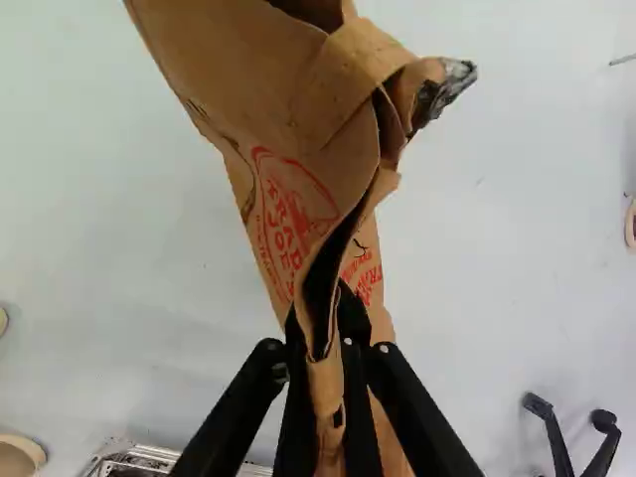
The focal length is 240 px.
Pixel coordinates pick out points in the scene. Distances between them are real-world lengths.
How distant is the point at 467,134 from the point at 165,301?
985mm

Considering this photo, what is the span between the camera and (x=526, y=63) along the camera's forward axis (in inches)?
30.90

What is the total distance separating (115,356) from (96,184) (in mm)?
416

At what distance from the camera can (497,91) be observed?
75.9cm

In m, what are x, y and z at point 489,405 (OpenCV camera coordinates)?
(0.527, 0.514, 0.757)

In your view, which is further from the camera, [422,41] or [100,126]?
[422,41]

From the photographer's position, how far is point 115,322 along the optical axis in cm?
56.1

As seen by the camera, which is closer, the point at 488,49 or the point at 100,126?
the point at 100,126

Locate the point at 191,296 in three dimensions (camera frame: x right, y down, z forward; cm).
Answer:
(-34.3, 12.2, 59.2)

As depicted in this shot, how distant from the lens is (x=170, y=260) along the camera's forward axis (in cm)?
58.1

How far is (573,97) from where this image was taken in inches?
32.77

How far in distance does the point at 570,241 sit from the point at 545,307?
258 mm

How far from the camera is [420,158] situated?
27.71 inches

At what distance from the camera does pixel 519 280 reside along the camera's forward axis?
777 mm

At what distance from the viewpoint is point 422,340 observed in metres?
0.71

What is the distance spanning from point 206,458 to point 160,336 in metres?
0.65

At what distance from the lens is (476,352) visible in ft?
2.44

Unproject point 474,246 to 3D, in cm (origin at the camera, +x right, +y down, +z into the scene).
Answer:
(46.4, -0.4, 74.3)

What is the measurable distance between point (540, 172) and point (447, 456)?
1.05 meters

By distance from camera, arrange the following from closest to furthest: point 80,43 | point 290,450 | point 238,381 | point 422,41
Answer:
point 290,450, point 238,381, point 80,43, point 422,41

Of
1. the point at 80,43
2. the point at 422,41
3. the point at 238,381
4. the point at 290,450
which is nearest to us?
the point at 290,450

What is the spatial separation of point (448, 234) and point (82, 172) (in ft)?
3.20

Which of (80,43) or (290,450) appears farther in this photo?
(80,43)
